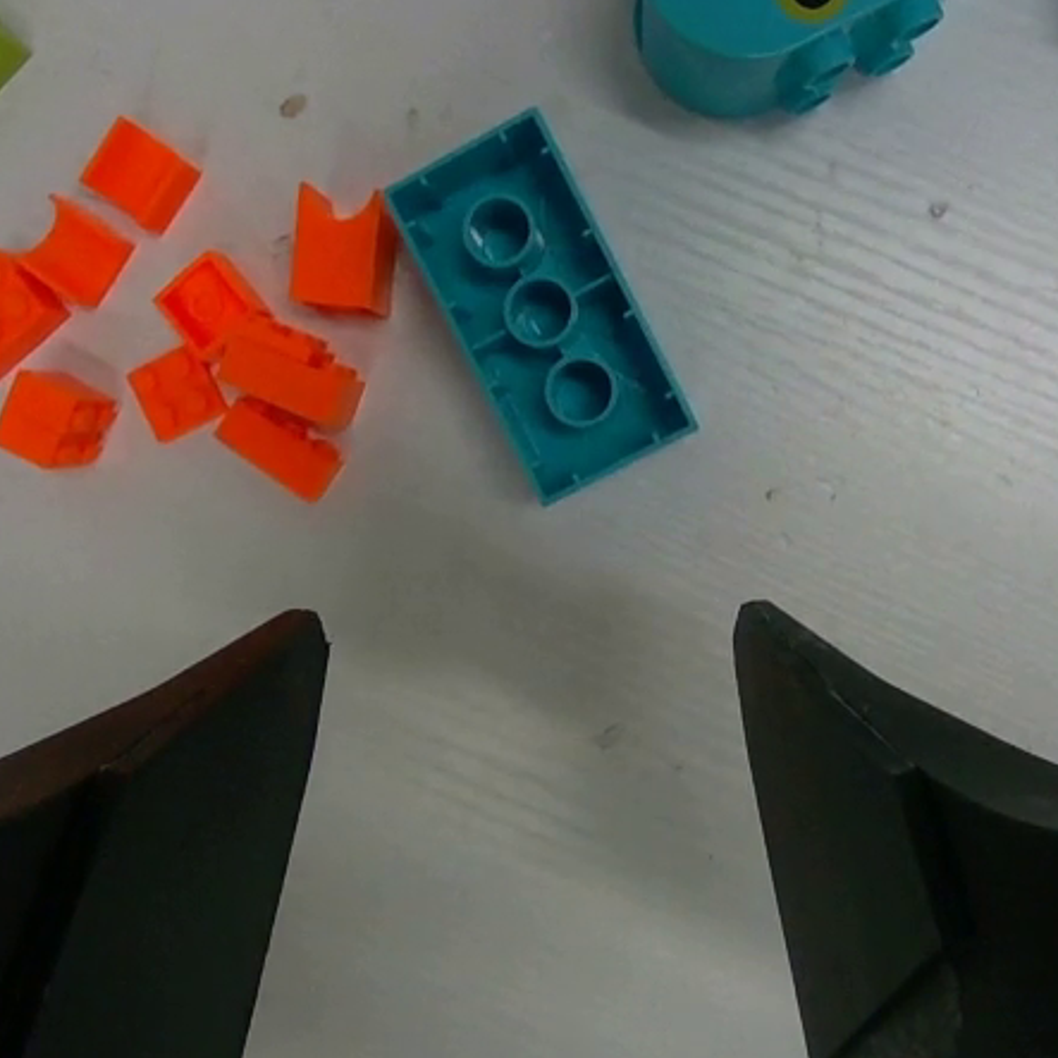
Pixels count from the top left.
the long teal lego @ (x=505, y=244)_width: 3 cm
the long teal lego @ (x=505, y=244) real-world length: 6 cm
